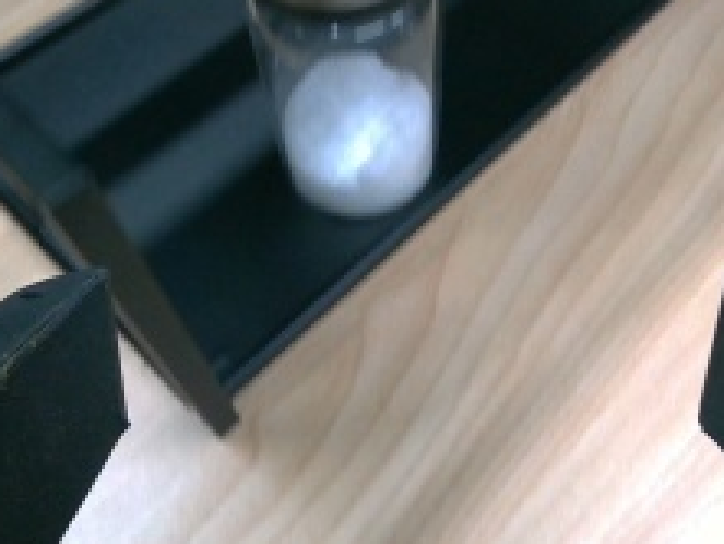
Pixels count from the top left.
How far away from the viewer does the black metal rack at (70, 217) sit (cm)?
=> 13.8 cm
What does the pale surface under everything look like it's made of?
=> Wood, or a wood-look laminate
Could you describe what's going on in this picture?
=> A clear container with something white inside stands on a dark rack or tray, which rests on a pale surface with a wavy wood grain. Dark gripper fingers poke in at the left and right edges. The picture is rather blurry.
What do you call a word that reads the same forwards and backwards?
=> A palindrome
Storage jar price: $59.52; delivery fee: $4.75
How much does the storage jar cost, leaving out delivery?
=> The storage jar costs $59.52.
